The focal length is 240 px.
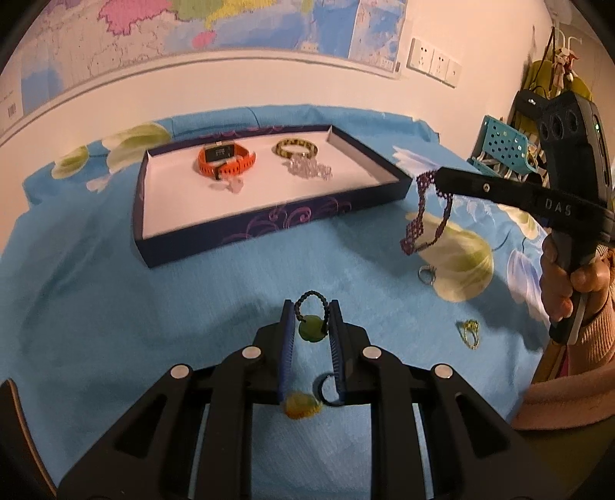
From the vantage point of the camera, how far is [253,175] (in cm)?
26.6

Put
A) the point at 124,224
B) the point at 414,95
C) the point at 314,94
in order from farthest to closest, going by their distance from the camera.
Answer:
the point at 414,95, the point at 314,94, the point at 124,224

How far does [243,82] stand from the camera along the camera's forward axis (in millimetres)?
318

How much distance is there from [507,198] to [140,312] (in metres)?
0.269

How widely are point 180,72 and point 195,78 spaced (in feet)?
0.093

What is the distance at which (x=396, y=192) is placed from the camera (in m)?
0.262

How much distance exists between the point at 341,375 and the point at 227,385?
3.8 centimetres

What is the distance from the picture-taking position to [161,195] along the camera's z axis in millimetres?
219

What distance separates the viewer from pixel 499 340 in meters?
0.153

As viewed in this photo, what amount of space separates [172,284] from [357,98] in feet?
1.638

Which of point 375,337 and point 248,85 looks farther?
point 248,85

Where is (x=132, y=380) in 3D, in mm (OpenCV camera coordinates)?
(-111, 82, 98)

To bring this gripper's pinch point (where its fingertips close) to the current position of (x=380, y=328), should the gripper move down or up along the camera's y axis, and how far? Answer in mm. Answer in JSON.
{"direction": "down", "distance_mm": 23}

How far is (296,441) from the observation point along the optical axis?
98 mm

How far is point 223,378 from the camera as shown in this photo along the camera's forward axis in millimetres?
64

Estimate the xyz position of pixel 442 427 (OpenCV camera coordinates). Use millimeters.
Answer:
(38, 51, 44)

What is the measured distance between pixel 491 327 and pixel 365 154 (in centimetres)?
27.6

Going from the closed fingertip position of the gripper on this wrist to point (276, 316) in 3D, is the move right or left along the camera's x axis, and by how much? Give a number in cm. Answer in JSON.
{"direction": "left", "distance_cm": 2.2}

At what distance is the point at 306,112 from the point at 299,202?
295mm

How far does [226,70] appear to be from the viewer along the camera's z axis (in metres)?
0.288

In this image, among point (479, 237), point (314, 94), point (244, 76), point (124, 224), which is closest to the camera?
point (124, 224)

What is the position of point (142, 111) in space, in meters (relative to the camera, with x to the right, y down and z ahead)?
(-0.270, -0.220, 0.261)

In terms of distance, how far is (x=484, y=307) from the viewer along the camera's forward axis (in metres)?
0.179

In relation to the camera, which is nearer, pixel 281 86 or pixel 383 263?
pixel 383 263

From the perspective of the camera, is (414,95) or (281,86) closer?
(281,86)

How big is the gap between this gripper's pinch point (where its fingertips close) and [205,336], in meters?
0.070

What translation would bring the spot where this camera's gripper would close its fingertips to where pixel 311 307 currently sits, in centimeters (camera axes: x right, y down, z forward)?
(0.2, 0.5, 2.5)
